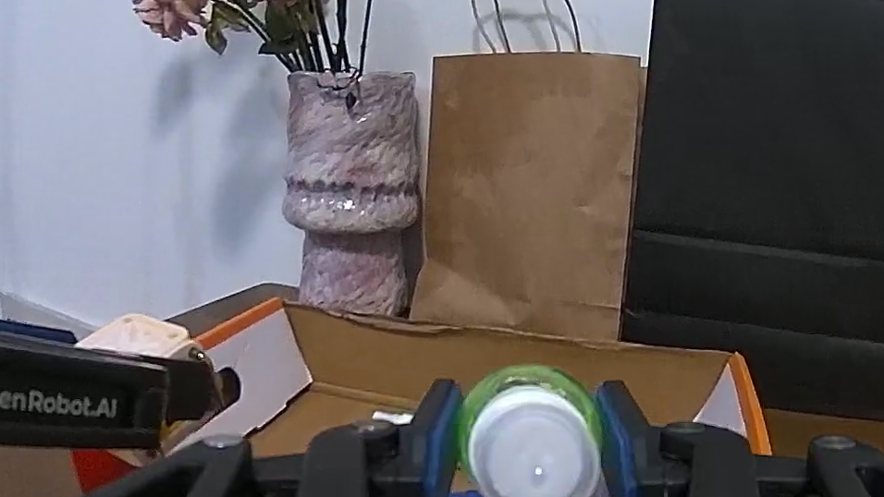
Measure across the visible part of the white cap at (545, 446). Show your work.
Real size ≈ 2.5 cm
Opposite edges: (477, 485), (587, 424)
Apparent size = √((587 - 477)² + (485 - 424)²) = 126 px
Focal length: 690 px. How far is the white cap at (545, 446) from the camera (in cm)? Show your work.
Depth = focal length · real size / apparent size = 690 · 2.5 / 126 = 13.7 cm
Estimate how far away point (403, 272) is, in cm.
68.8
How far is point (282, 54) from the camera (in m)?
0.608
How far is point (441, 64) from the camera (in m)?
0.653
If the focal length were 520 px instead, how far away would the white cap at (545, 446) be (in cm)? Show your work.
Depth = focal length · real size / apparent size = 520 · 2.5 / 126 = 10.3 cm
